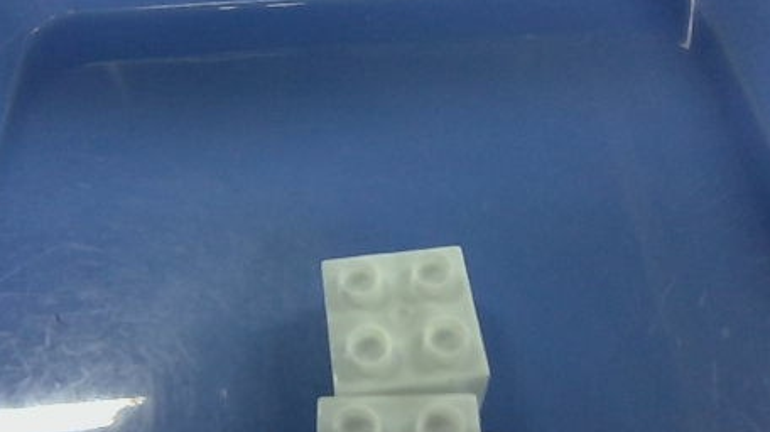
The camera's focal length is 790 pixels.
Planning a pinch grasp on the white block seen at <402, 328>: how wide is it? 1.2 inches.
